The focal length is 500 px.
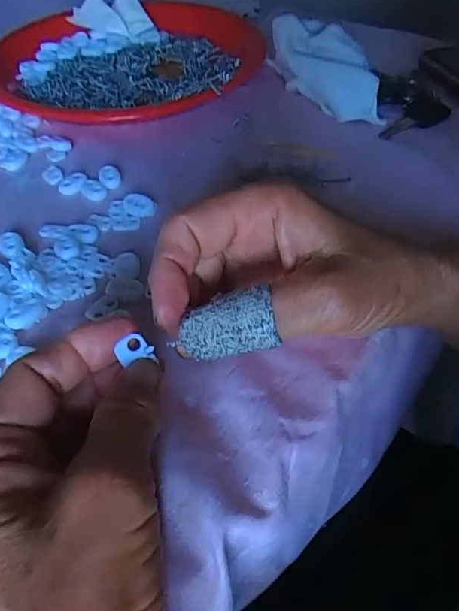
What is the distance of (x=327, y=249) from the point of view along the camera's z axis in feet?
0.677

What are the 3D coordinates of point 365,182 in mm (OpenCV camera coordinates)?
(96, -86, 359)

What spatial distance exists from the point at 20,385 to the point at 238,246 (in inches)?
4.07

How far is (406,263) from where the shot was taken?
21.3cm

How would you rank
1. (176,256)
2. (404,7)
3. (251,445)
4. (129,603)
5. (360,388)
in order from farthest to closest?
(404,7), (360,388), (251,445), (176,256), (129,603)

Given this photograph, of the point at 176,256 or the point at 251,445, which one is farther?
the point at 251,445

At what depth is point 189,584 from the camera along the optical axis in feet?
0.607

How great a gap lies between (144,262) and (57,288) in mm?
54

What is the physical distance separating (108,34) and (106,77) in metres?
0.094

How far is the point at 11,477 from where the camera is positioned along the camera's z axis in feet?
0.479

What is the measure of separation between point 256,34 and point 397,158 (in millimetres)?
223

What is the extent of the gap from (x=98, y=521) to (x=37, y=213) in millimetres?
269

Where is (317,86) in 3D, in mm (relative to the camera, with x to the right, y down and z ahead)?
(71, -179, 418)

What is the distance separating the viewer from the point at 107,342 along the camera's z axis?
188mm

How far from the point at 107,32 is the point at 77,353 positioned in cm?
46.1

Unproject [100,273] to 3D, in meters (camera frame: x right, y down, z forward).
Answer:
(-0.078, -0.019, 0.302)

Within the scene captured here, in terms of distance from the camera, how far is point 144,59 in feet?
1.637

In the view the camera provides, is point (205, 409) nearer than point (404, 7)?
Yes

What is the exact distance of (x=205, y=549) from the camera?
19.0cm

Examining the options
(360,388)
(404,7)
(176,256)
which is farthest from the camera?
(404,7)

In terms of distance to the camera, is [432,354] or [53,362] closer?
[53,362]

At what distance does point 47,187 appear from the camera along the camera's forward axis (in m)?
0.369

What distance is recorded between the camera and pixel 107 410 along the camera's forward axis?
16.3 centimetres
